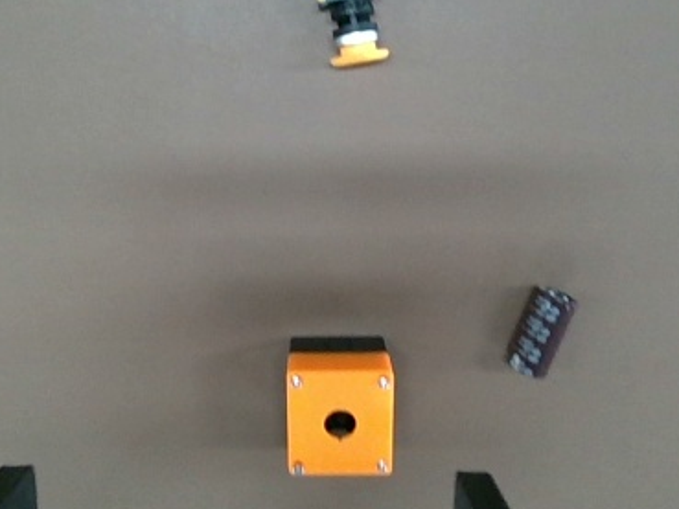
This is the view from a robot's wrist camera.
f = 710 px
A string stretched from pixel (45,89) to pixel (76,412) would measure 24.9 centimetres.
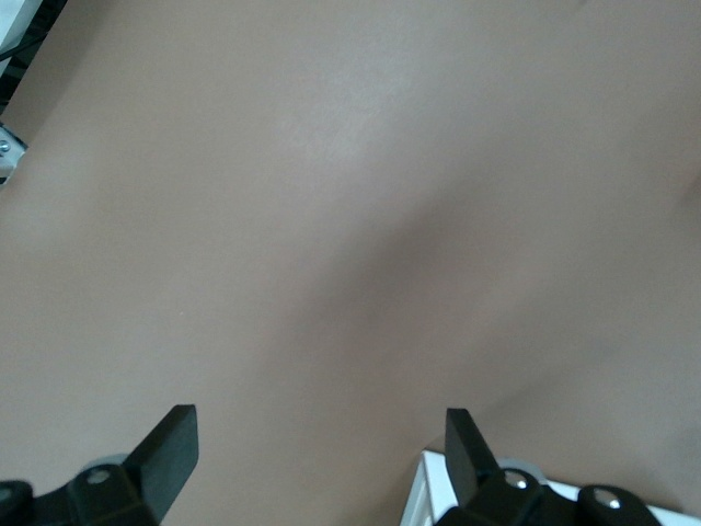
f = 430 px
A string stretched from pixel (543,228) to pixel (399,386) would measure 23.9 centimetres.
